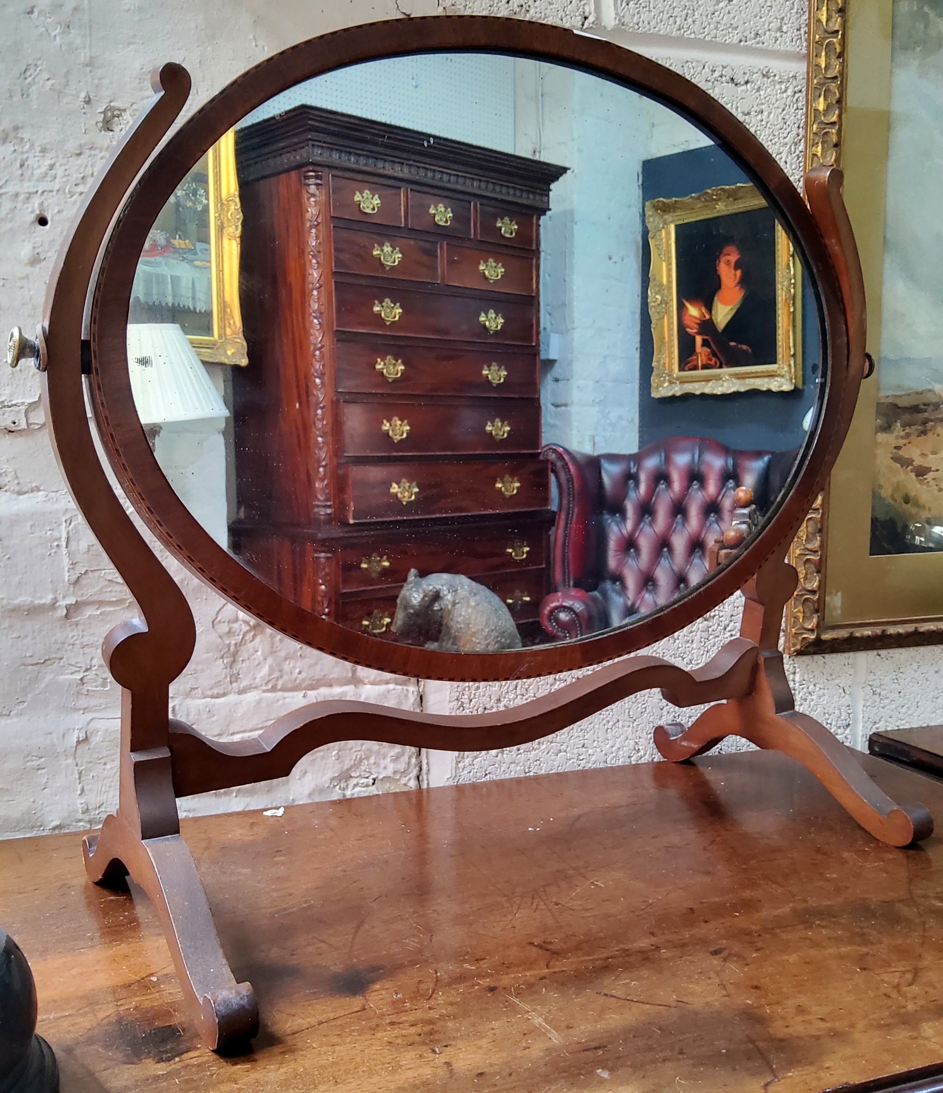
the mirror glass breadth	498 mm.
